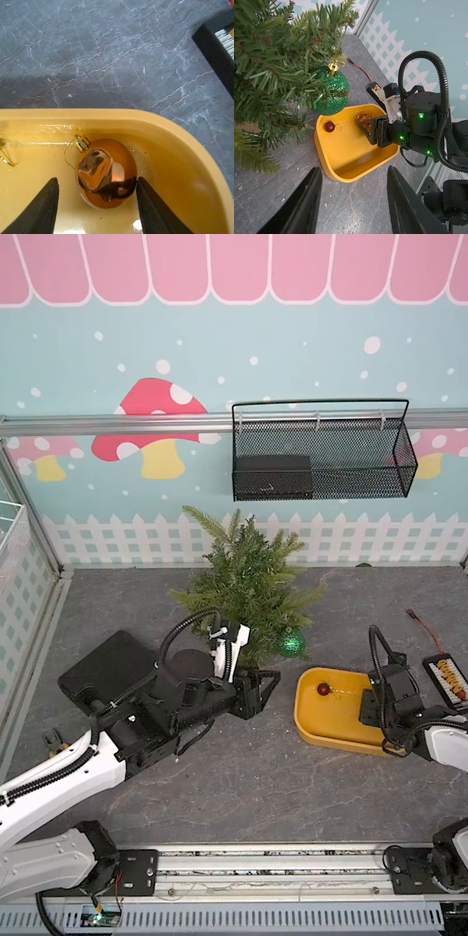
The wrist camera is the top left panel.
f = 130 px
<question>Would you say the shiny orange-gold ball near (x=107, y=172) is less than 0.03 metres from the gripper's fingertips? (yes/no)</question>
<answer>yes</answer>
